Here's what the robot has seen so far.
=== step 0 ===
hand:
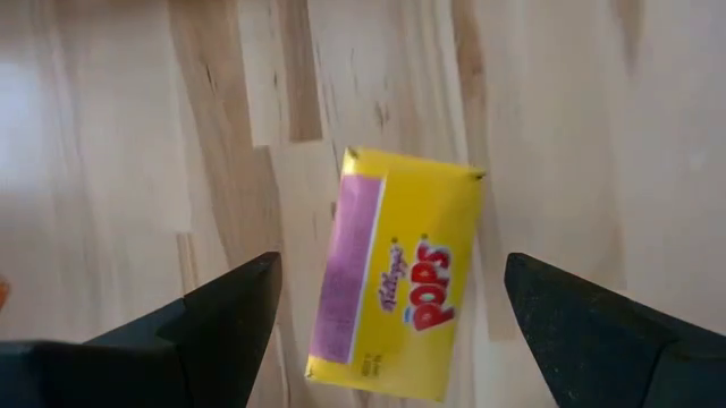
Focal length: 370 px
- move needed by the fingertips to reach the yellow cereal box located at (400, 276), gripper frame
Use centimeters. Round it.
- right: 0 centimetres, down: 1 centimetre, forward: 1 centimetre
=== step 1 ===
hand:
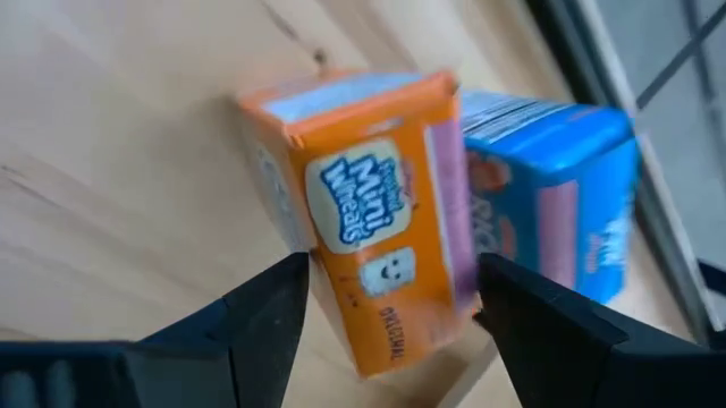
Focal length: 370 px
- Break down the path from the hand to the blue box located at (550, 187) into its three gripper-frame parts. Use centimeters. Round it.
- right: 4 centimetres, up: 2 centimetres, forward: 0 centimetres
